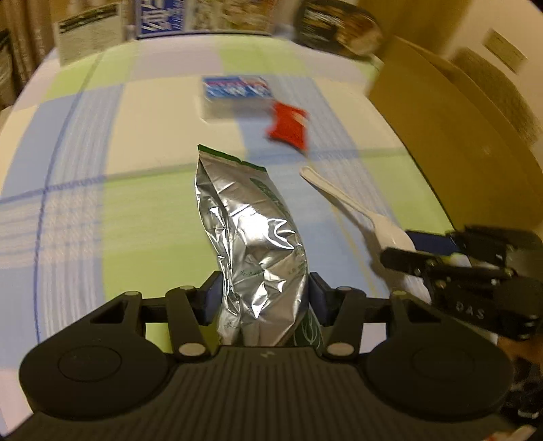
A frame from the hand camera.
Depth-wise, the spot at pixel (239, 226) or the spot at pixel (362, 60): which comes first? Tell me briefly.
The closer one is the spot at pixel (239, 226).
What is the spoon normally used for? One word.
Eating
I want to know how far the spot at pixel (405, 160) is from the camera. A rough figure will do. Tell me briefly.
31 cm from the camera.
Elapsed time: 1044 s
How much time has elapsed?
The elapsed time is 1044 s.
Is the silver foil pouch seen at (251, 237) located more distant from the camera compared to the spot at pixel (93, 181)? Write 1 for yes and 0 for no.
0
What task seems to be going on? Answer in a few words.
Picking up a shiny packet
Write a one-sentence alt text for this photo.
A black gripper reaches around a shiny silver packet on a striped surface, with a spoon and other small items nearby.
